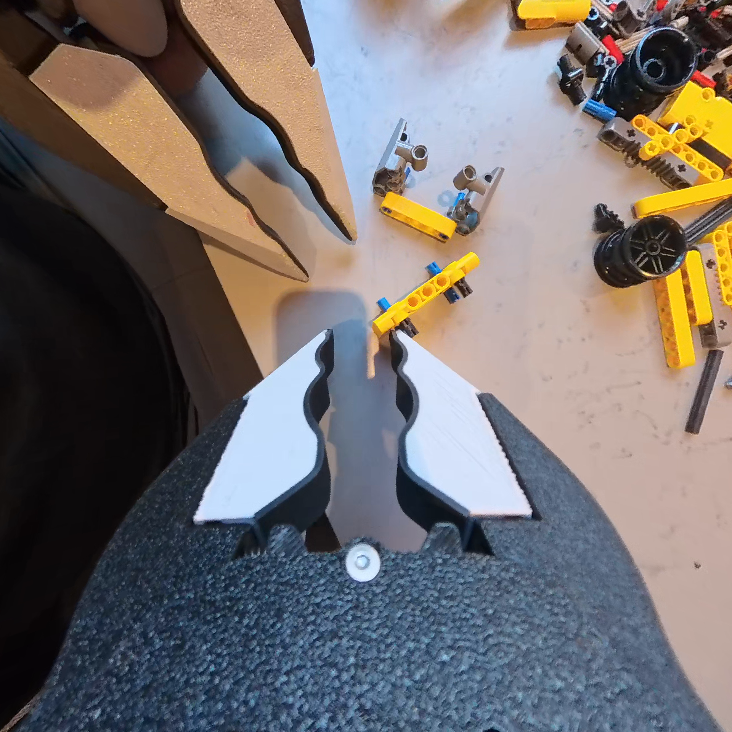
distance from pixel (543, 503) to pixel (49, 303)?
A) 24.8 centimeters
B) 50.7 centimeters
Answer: A
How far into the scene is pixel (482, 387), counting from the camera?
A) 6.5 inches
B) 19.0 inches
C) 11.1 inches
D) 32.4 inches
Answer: A
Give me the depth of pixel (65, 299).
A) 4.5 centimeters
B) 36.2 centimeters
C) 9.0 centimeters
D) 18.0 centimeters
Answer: D
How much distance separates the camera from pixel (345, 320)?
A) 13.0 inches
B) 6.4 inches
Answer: B
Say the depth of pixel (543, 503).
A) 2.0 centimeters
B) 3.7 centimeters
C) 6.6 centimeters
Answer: C
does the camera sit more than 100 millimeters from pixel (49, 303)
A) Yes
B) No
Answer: A
